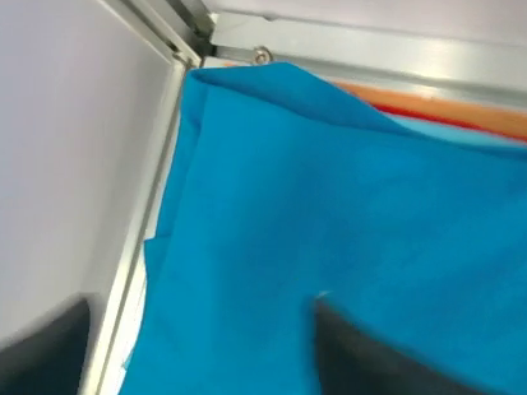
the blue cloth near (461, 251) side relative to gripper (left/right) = right
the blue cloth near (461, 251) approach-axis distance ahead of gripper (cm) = 5
